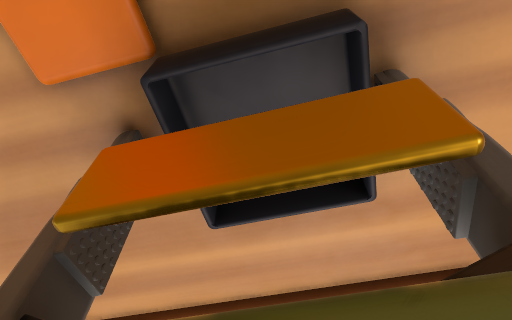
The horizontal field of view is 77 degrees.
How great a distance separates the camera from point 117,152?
3.18 inches

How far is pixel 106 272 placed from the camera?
0.347ft

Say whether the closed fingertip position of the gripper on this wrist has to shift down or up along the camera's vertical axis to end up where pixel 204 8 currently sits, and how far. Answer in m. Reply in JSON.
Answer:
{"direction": "up", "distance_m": 0.040}

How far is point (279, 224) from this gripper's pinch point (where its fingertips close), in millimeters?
65

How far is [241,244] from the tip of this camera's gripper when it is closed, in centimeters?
8.1

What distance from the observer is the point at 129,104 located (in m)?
0.140

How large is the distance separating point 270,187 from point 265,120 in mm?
22

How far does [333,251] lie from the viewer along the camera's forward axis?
7.67 inches

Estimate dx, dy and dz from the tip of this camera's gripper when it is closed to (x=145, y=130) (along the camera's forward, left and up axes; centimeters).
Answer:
(0.2, 5.0, -0.3)

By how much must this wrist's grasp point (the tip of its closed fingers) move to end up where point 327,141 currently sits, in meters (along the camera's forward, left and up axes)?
(-0.084, -0.014, -0.013)

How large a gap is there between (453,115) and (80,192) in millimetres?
76

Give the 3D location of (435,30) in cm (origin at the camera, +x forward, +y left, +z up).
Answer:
(12.3, -6.8, 4.9)

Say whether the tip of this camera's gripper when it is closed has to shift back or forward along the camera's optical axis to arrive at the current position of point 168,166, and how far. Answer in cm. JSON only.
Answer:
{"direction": "back", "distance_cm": 7.6}

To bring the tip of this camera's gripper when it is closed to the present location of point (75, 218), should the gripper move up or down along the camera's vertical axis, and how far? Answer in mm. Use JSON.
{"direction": "down", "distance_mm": 27}

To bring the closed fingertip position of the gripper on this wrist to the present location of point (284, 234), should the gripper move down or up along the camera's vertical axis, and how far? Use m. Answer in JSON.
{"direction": "down", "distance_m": 0.059}

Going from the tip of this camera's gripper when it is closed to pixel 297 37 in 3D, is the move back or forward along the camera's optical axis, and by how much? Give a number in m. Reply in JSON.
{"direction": "back", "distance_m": 0.042}

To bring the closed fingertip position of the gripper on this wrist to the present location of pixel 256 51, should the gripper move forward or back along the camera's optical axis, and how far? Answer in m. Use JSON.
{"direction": "back", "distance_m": 0.040}

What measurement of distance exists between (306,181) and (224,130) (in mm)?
27

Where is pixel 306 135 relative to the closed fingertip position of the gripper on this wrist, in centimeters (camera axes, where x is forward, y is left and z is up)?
(-8.0, -1.0, -1.1)

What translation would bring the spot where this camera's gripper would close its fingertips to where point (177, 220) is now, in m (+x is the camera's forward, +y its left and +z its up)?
(0.035, 0.044, -0.050)
